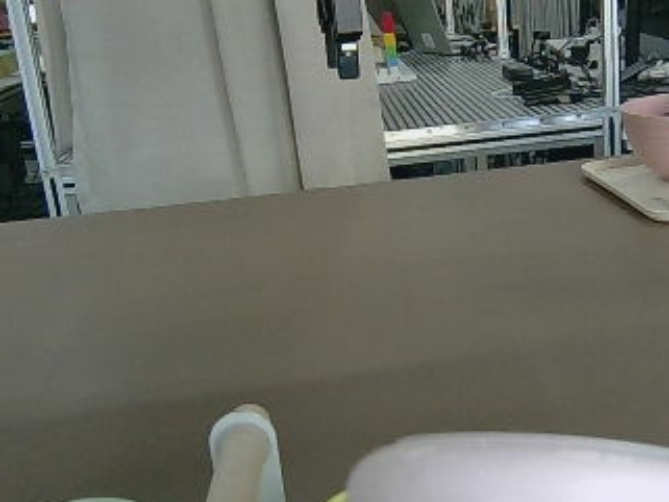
How far away does the spot at 269,375 sit from the point where this was shot, in metres? Answer: About 0.8 metres
Range to the spot at 267,290, in metres? Answer: About 1.0 metres
At what distance from the camera does the spot at 171,246 appear, in metres? Answer: About 1.2 metres
Where along the depth axis is the spot at 457,203, counting from the camera, in metres? Answer: About 1.3 metres
Report the depth difference of the spot at 317,173 with respect to the spot at 140,455. Use metres. Answer: About 1.3 metres
For this image, determine the depth of the spot at 463,186. Use metres. Answer: About 1.3 metres
how far apart the spot at 269,375 and the spot at 463,186
Use metres. Answer: About 0.6 metres
